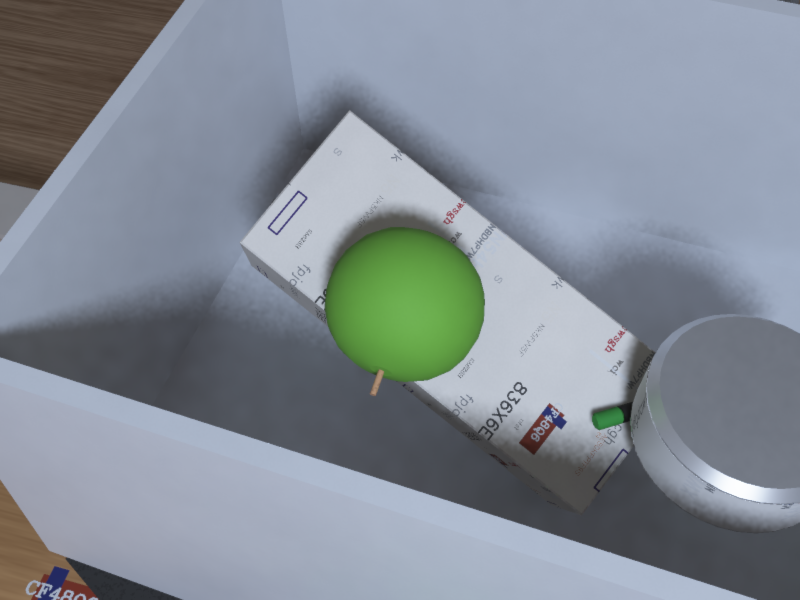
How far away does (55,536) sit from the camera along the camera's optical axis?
515 mm

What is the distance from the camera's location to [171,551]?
1.545ft

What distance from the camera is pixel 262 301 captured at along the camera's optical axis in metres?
0.622

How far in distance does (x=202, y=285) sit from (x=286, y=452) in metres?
0.249

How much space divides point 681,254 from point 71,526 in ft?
1.187

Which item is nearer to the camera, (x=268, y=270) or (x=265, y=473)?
(x=265, y=473)

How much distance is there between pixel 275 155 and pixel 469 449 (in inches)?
8.54

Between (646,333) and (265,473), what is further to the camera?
(646,333)

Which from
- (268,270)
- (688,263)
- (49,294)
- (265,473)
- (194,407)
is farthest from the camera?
(688,263)

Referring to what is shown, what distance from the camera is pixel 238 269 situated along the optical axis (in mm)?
637

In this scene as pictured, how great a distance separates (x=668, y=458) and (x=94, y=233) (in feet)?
0.853

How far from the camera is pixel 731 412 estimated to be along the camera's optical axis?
42.2 cm

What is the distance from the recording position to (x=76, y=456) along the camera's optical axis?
1.389 ft

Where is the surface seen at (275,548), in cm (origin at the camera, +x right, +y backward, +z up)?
(-4.8, -42.3, -9.6)

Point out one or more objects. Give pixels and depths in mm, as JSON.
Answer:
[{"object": "box", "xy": [526, 330], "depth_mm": 471}]

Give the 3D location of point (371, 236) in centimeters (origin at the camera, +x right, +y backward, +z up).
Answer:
(-1.1, -42.6, 2.5)

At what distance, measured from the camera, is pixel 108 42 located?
2063 mm

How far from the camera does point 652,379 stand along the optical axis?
1.414 feet
